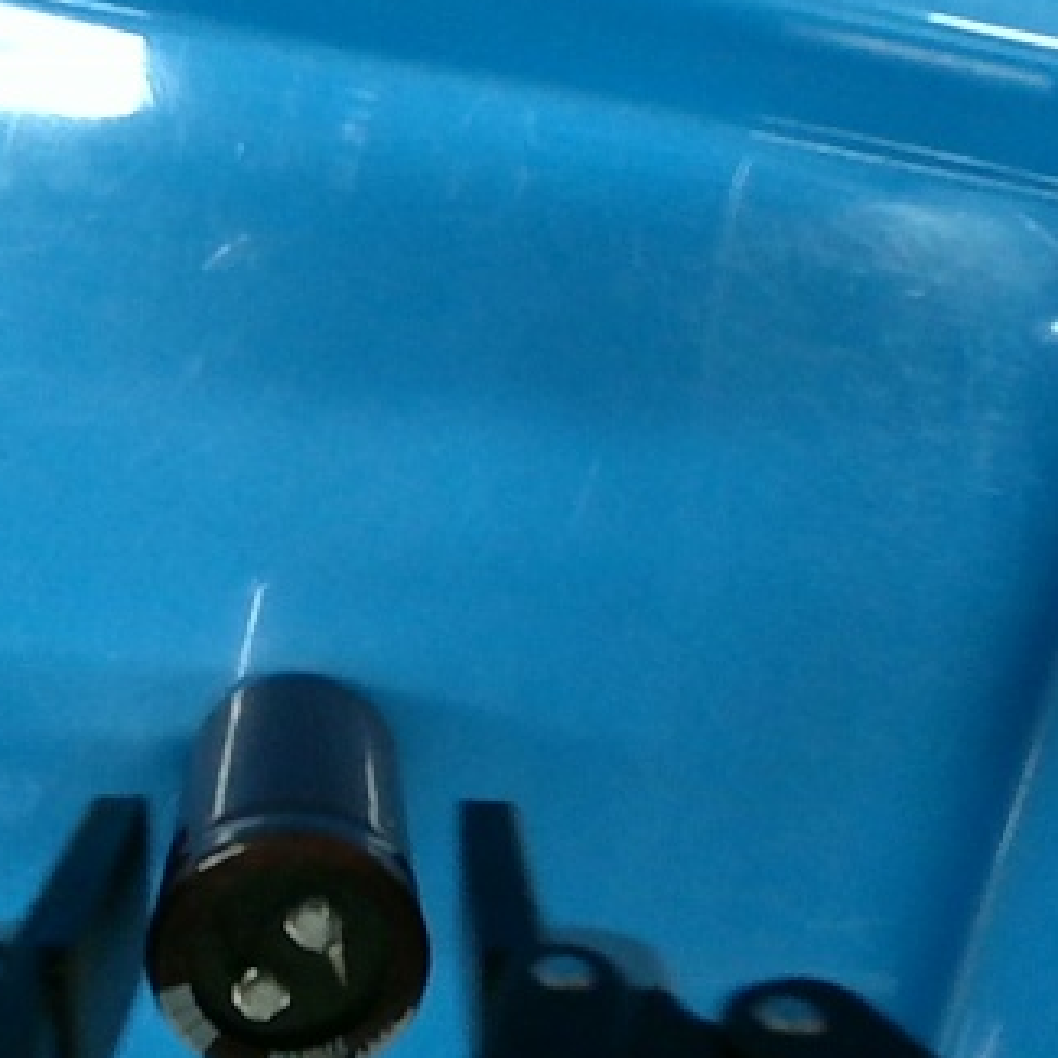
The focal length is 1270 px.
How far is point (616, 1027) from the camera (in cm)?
11.0
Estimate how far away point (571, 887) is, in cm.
18.5
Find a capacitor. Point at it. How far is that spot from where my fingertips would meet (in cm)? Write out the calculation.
Where the fingertips would meet: pixel (298, 917), depth ≈ 16.4 cm
Capacitor: pixel (284, 961), depth ≈ 13.2 cm
Forward = object depth − fingertip depth = 13.2 − 16.4 = -3.2 cm
Right of the fingertips ≈ 0.1 cm
Down from the fingertips ≈ -0.7 cm
Straight-line distance = √(forward² + right² + down²) = √((-3.2)² + 0.1² + (-0.7)²) = 3.3 cm
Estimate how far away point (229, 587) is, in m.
0.173
